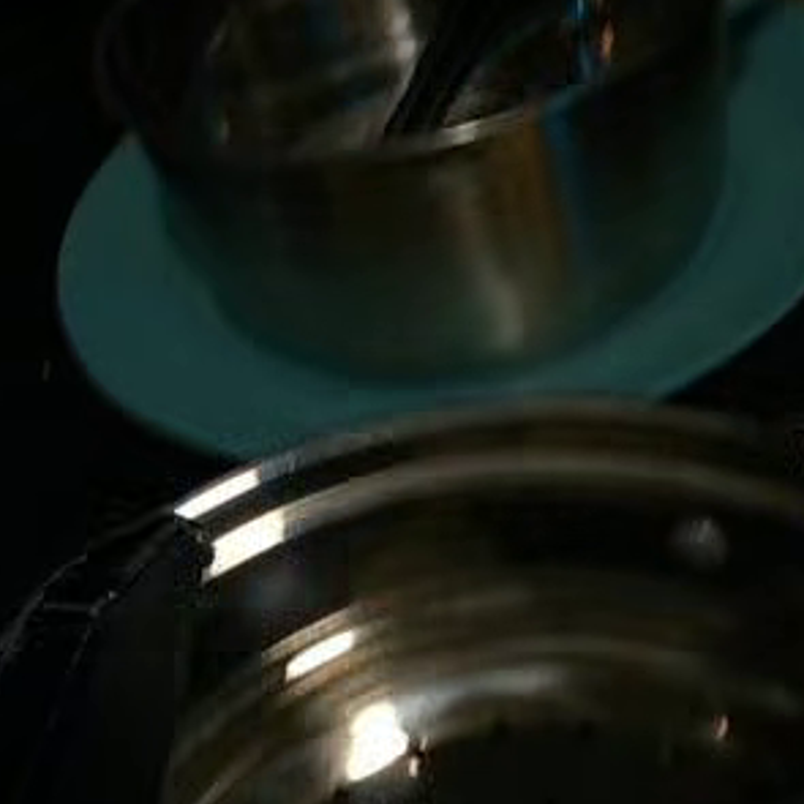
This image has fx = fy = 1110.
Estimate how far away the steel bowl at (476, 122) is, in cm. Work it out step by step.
Physical size: about 13.5 cm
Endpoints: (134, 122), (720, 122)
Size in the image = 720 - 134 = 586 px
Distance from the camera = focal length * physical size / size in the image = 1110 * 13.5 / 586 = 25.6 cm
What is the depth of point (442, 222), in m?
0.237
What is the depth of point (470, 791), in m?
0.194
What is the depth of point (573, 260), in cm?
25.0
